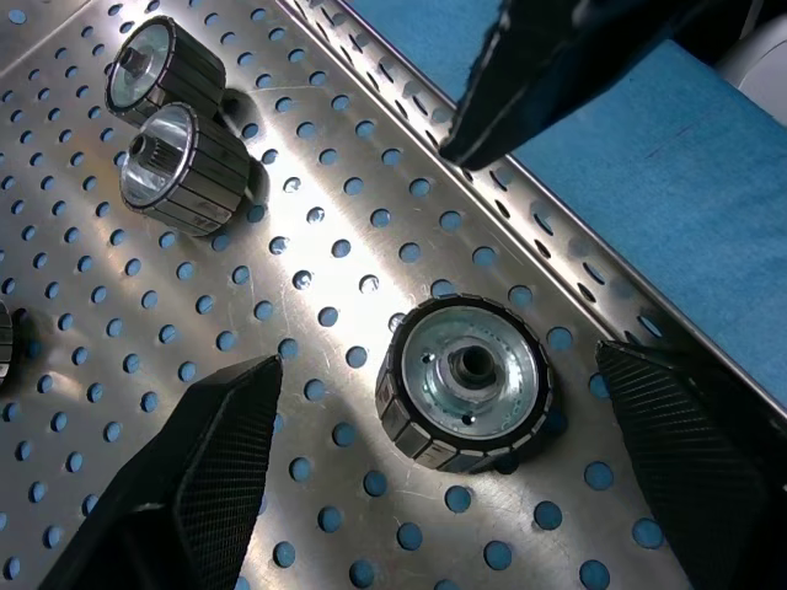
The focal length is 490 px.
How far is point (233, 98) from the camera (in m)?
0.172
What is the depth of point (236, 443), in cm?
7.8
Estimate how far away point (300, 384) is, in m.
0.132
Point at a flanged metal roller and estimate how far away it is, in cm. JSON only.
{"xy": [465, 375], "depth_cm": 10.0}
